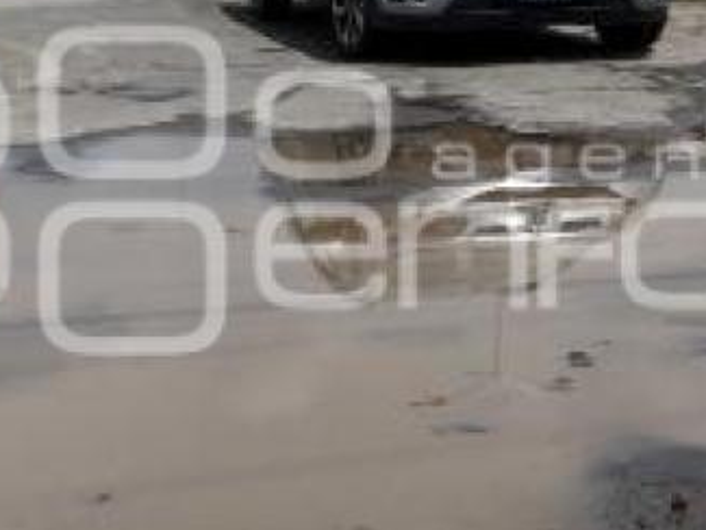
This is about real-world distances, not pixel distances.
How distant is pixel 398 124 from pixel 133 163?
156 centimetres

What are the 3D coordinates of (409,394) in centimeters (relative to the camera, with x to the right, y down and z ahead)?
(16, 35, 545)

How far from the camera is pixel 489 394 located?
17.8 feet

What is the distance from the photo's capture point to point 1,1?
16945 millimetres

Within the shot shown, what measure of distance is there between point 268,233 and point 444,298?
1.22 metres

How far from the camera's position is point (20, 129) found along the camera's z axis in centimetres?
1005

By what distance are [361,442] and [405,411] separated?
27 cm

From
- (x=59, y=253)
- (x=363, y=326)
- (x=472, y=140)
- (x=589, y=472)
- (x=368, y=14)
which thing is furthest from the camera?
(x=368, y=14)

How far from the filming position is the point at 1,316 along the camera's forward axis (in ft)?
20.9

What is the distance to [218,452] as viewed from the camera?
16.4 feet

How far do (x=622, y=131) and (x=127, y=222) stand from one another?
9.34 feet

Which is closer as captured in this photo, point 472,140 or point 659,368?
point 659,368

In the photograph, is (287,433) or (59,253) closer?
(287,433)

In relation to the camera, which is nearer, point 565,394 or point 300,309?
point 565,394

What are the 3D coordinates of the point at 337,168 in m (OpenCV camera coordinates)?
(-0.07, -0.43, 8.74)

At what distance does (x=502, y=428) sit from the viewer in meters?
5.12

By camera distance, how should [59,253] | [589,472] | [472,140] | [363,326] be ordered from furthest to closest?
[472,140] → [59,253] → [363,326] → [589,472]

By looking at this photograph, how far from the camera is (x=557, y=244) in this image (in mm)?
7164

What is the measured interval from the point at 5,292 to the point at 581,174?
2.80 metres

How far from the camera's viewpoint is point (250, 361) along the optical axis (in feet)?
19.0

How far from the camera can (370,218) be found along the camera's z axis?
770 cm

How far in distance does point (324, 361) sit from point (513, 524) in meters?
1.44

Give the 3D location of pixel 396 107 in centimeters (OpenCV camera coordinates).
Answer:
(23, -83, 1041)
